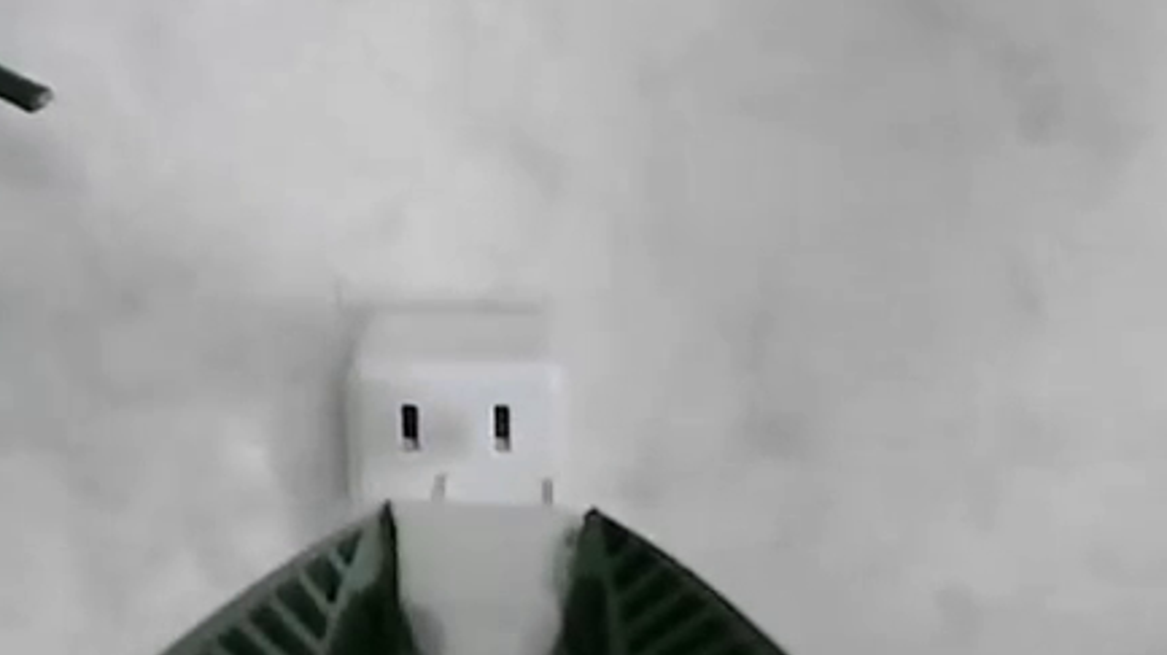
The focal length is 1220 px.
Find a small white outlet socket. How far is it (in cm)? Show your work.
Position in the image: (451, 373)
Edges: (338, 404), (559, 404)
Span in the image = 559 - 338 = 221 px
Physical span ~ 3.2 cm
Depth = focal length * physical span / span in the image = 1220 * 3.2 / 221 = 17.7 cm
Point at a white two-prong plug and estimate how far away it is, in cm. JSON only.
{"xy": [478, 629], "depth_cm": 11.8}
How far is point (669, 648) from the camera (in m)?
0.107
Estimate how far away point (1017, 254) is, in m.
0.166
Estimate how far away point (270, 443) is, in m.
0.182
